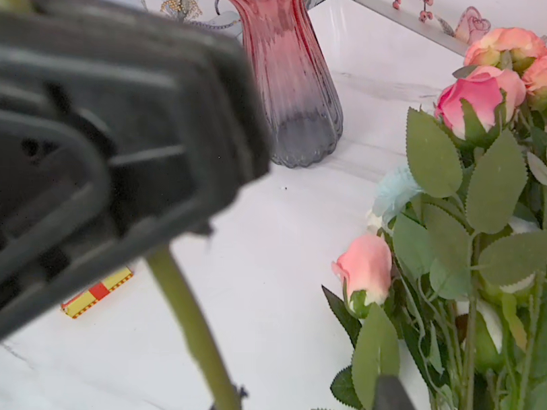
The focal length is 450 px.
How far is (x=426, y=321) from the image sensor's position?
0.34 metres

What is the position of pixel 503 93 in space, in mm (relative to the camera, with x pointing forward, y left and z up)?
(361, -195, 88)

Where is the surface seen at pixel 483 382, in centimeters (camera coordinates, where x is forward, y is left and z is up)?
(33.4, -15.5, -12.0)

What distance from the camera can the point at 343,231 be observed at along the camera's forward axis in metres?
0.45

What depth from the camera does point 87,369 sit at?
43.8 cm

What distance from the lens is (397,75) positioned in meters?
0.56

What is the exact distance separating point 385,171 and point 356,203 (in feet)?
0.17

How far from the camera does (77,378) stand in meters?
0.44

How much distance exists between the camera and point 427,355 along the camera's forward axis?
1.089 feet

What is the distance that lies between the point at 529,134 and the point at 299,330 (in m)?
0.26

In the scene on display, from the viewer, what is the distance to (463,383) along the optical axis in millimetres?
306

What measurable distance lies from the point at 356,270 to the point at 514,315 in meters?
0.12

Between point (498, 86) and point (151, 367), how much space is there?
0.37m

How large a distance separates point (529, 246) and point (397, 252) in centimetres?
10.2

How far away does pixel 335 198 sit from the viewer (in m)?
0.48

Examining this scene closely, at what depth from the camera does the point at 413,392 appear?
35.4 centimetres

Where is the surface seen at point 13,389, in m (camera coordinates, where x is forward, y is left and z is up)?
(0.447, 0.234, -0.153)
